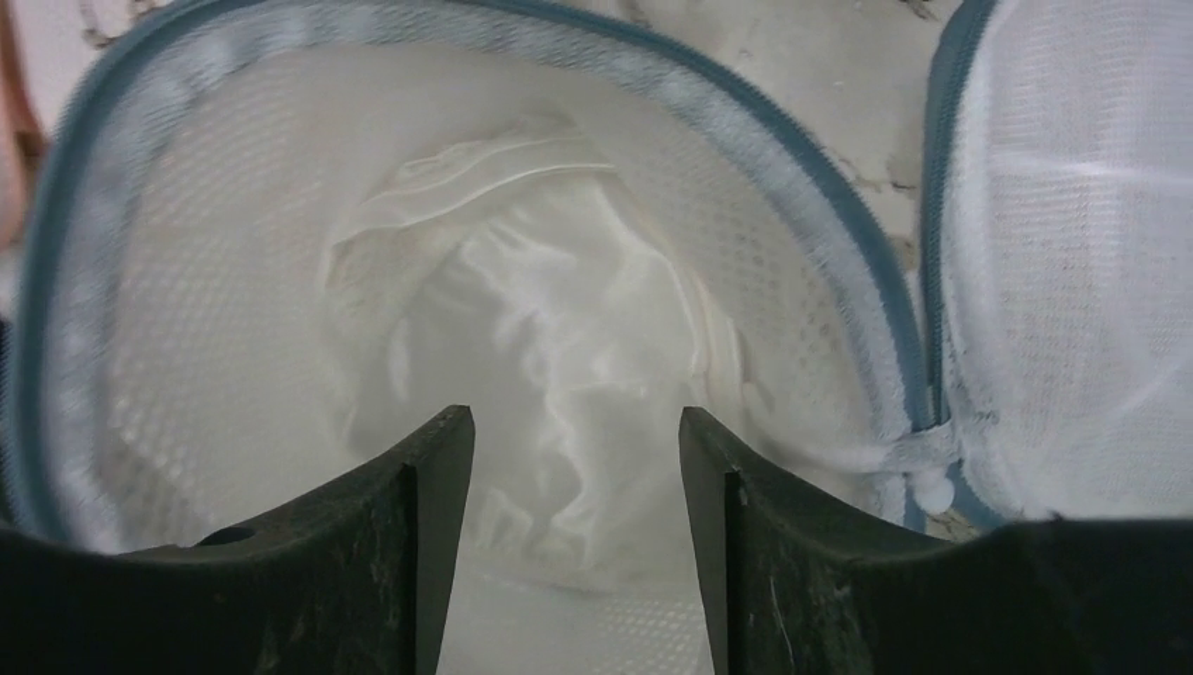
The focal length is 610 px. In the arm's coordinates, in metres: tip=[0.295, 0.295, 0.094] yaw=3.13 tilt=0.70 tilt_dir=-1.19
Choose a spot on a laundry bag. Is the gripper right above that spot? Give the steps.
Laundry bag: at (404, 207)
Spot straight below the gripper: (640, 350)
Error right in the image ≈ -0.074 m
Error up in the image ≈ 0.049 m
Image right, in the arm's axes = (cos(yaw), sin(yaw)) = (cos(3.13), sin(3.13)) = (-1.000, 0.012)
Image up, in the arm's axes = (-sin(yaw), cos(yaw)) = (-0.012, -1.000)
Move = error right × image right + error up × image up = -0.074 × (-1.000, 0.012) + 0.049 × (-0.012, -1.000) = (0.073, -0.050) m
New position = tip + move = (0.295, 0.295) + (0.073, -0.050) = (0.368, 0.245) m
Length of the move = √(0.073² + (-0.050)²) = 0.088 m
Lined up (within 0.02 m)? 0.088 ≥ 0.02, so no
